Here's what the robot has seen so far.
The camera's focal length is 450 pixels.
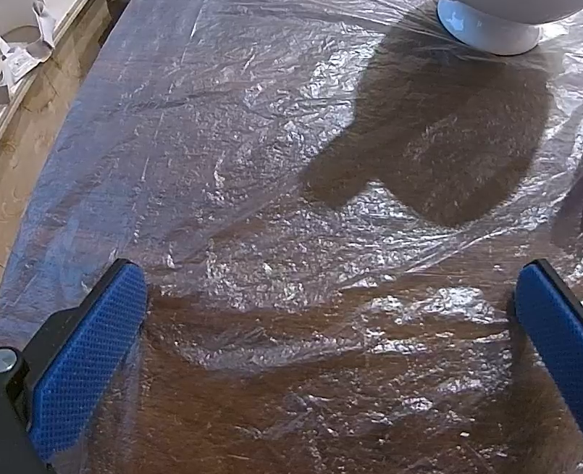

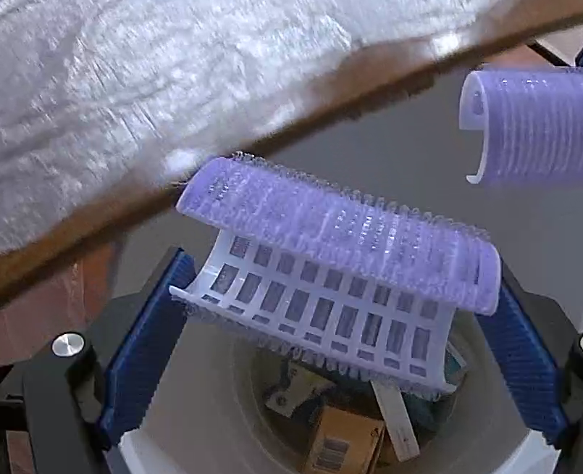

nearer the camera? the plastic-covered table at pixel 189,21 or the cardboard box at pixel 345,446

the plastic-covered table

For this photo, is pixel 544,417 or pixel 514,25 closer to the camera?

pixel 544,417

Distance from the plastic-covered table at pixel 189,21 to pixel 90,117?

~6.7 cm

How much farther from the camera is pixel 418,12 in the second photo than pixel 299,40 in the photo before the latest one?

2.6 cm

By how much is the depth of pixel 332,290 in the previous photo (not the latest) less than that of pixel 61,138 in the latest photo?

2.9 cm

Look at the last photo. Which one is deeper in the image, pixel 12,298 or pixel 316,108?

pixel 316,108

